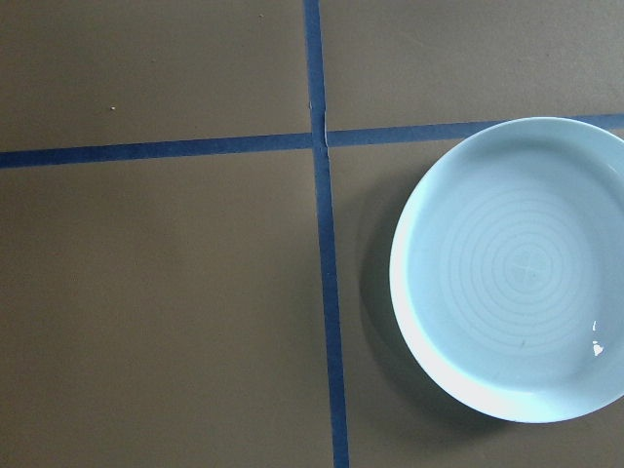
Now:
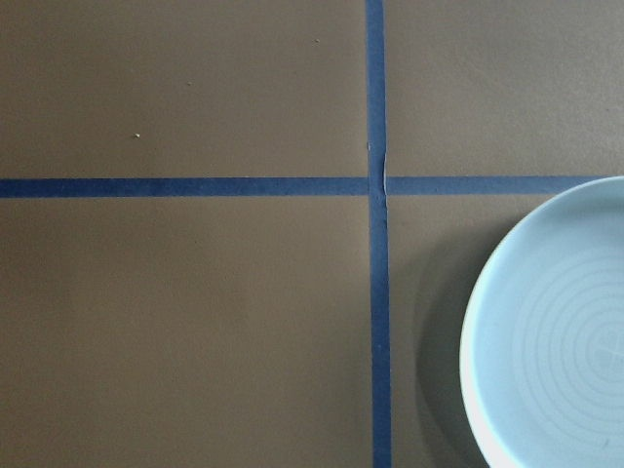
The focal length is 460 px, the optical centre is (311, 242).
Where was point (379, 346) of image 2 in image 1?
[328, 275]
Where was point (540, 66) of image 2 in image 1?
[458, 26]
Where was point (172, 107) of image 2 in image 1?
[141, 82]
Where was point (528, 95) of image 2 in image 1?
[448, 52]
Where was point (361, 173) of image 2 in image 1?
[305, 129]
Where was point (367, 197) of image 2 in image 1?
[311, 150]
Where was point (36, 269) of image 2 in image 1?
[39, 225]
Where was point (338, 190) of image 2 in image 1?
[287, 145]
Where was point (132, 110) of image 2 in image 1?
[107, 87]
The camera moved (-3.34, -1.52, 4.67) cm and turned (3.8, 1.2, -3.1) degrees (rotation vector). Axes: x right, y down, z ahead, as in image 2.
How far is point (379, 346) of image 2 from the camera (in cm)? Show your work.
Same point in image 1: (328, 275)
Lens distortion: small
Corrected for the turn = (328, 275) rotated by (-3.8, -1.2, 3.1) degrees = (316, 306)
Parallax in x = 316 - 379 = -63 px
Pixels from centre = 316 - 311 = 5 px
Depth = (focal length * move right - pixels from centre * move ahead) / parallax = (460 * (-3.34) - 5 * 4.67) / (-63) = (-1536.4 - 23.35) / (-63) = -1559.75 / (-63) = 24.8 cm
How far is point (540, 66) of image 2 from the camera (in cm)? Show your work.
Same point in image 1: (458, 26)
Lens distortion: small
Corrected for the turn = (458, 26) rotated by (-3.8, -1.2, 3.1) degrees = (454, 71)
Parallax in x = 454 - 540 = -86 px
Pixels from centre = 454 - 311 = 143 px
Depth = (focal length * move right - pixels from centre * move ahead) / parallax = (460 * (-3.34) - 143 * 4.67) / (-86) = (-1536.4 - 667.81) / (-86) = -2204.21 / (-86) = 25.6 cm
